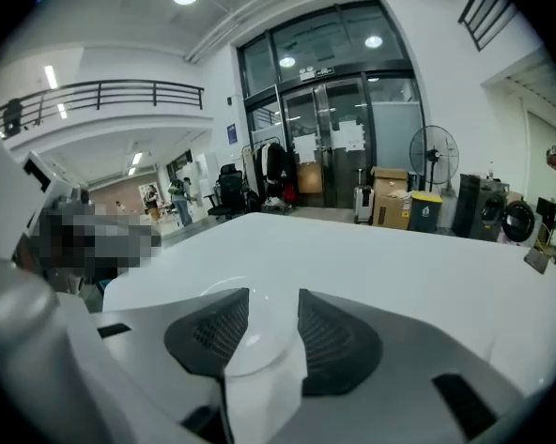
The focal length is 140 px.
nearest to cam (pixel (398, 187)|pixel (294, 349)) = pixel (294, 349)
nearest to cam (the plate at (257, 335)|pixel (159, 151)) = plate at (257, 335)
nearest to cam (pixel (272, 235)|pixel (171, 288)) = pixel (171, 288)
